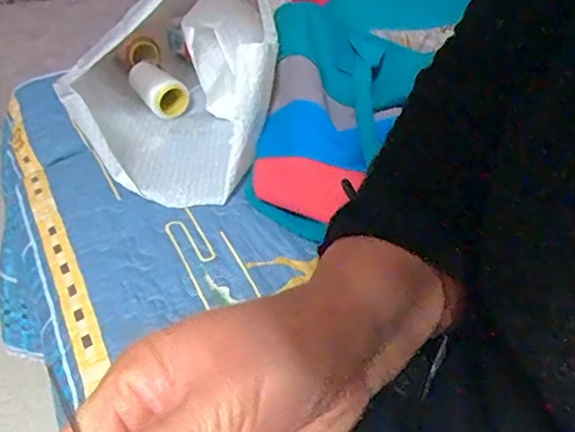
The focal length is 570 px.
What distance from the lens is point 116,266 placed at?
57.0cm

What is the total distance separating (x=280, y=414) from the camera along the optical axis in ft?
0.60

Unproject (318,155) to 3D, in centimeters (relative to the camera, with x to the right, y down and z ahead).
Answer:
(3.2, -6.4, 59.2)

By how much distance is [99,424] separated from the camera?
0.627ft

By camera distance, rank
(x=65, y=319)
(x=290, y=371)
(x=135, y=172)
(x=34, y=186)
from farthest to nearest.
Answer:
(x=34, y=186)
(x=135, y=172)
(x=65, y=319)
(x=290, y=371)

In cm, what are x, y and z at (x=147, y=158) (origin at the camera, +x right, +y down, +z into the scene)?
(-16.6, -6.8, 67.2)

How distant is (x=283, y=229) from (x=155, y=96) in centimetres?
28.0

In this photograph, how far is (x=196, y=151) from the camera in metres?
0.72

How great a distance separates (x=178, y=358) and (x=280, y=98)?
494mm

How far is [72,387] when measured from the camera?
0.49m

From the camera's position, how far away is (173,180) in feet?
2.14

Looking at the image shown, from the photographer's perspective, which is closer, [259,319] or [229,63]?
[259,319]

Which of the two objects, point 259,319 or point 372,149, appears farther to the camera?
point 372,149

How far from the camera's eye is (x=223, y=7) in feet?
2.68

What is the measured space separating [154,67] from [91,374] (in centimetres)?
50.9

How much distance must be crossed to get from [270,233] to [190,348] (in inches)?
16.35

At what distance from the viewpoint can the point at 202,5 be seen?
780mm

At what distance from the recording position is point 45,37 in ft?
3.35

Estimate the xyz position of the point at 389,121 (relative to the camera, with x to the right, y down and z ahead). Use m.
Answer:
(0.108, -0.100, 0.600)

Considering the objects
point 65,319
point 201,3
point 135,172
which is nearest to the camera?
point 65,319

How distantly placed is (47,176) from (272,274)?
0.34 metres

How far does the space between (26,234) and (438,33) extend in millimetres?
536

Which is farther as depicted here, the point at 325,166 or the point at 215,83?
the point at 215,83
